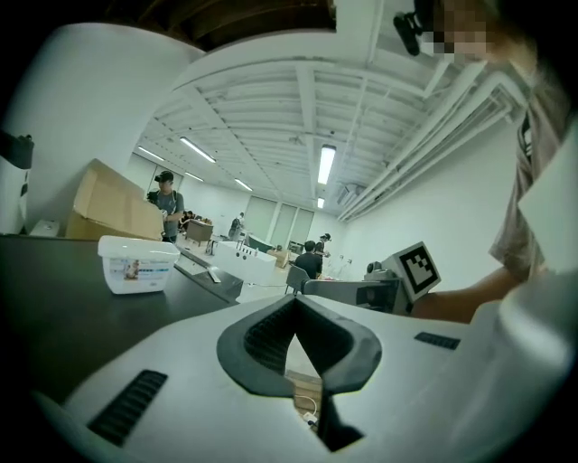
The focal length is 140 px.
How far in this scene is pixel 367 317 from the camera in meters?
0.06

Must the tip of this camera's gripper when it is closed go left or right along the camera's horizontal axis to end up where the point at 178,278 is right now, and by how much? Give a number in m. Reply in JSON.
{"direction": "left", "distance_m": 0.315}

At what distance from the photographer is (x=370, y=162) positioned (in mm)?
1983

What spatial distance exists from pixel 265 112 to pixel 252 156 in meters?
1.68

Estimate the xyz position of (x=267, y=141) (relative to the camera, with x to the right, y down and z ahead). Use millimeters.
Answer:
(-465, -1725, 2368)

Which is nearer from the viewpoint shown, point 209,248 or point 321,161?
point 321,161

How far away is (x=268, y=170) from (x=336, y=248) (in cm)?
324.9

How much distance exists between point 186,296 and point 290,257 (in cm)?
438.1

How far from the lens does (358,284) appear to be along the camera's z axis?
0.476 feet

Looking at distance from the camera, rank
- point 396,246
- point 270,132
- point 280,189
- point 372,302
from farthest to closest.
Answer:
point 280,189 → point 270,132 → point 396,246 → point 372,302

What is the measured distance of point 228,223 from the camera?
14.602 ft

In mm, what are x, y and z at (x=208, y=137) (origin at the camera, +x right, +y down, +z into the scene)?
(-1971, -2198, 2557)

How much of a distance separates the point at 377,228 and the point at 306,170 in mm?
2056

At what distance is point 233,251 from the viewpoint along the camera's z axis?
3.03 meters

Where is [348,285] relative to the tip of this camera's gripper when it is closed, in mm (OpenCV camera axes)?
(58, 12, 37)

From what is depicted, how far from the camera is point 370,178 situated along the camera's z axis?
2436 mm

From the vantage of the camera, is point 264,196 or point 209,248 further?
point 264,196

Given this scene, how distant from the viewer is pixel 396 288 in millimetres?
133

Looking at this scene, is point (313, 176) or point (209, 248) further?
point (209, 248)

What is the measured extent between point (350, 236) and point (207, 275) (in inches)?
163.43

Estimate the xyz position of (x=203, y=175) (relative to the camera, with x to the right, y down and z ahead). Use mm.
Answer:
(-3437, -2115, 4589)

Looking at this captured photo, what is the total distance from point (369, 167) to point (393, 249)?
1458mm

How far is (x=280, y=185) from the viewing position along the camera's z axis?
14.539 feet

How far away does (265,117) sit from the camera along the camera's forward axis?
171.5cm

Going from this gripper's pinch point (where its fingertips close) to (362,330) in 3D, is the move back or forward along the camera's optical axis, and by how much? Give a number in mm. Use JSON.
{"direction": "back", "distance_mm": 59}

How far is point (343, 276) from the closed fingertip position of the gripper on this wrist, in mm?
3800

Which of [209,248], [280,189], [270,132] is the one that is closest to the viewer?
[270,132]
